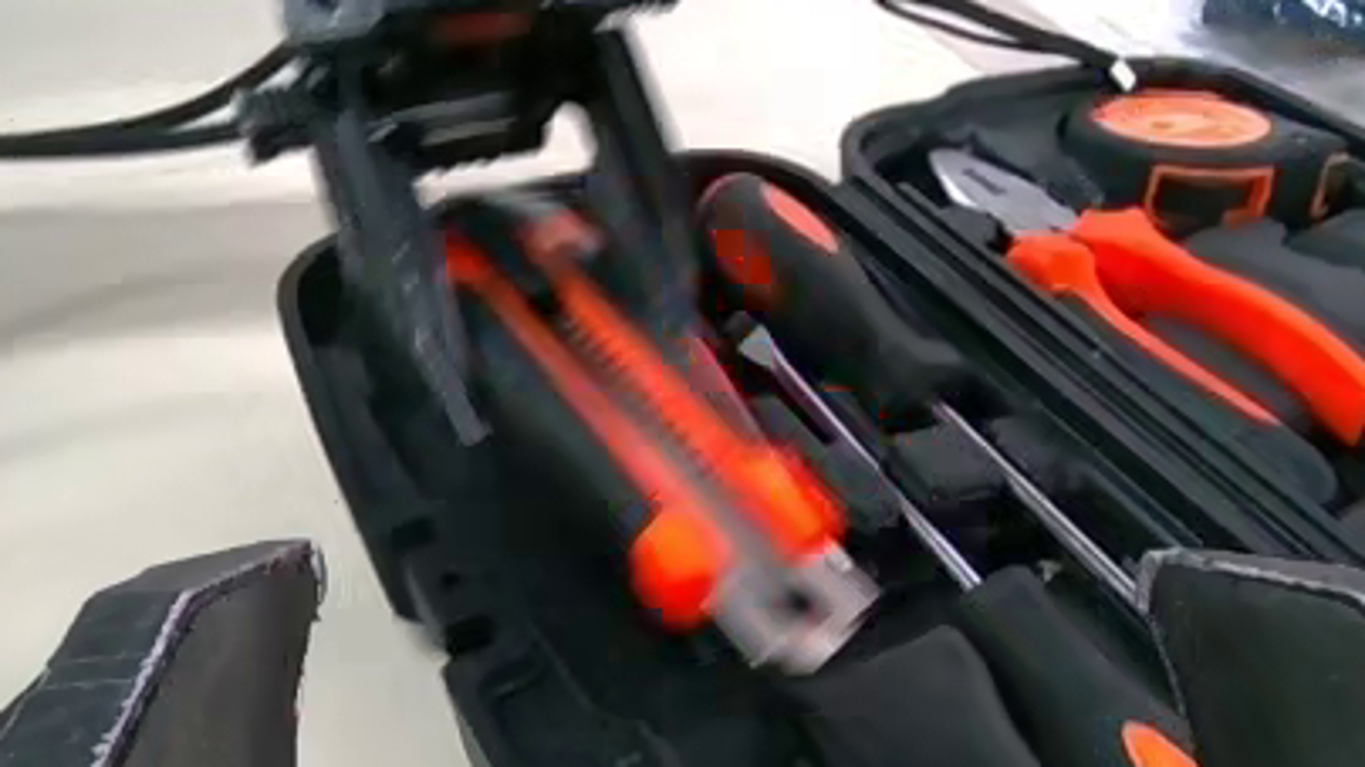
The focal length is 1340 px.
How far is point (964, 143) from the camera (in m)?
0.358
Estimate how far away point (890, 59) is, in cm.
45.2
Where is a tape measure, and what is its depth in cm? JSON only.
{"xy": [1190, 157], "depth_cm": 33.0}
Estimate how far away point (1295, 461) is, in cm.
25.5
